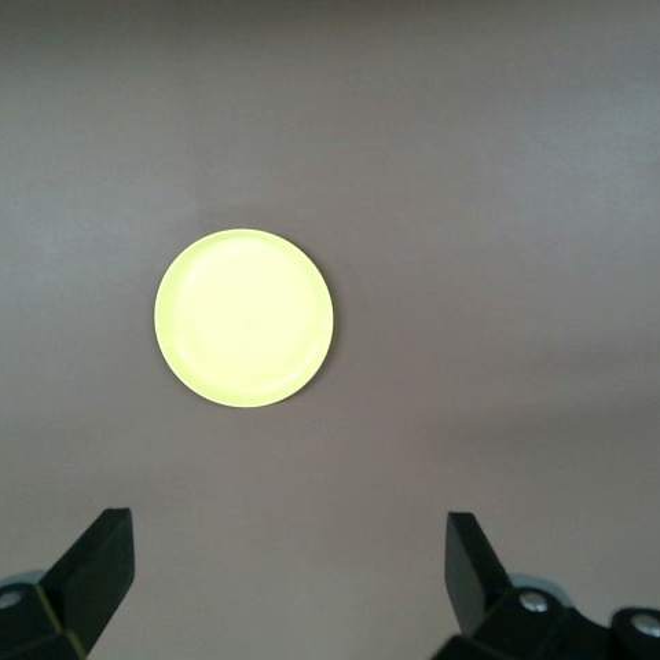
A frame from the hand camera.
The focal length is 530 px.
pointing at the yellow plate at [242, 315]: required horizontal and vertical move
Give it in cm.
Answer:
left 7.7, then up 3.1
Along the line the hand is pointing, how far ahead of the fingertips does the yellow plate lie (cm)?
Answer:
40.0
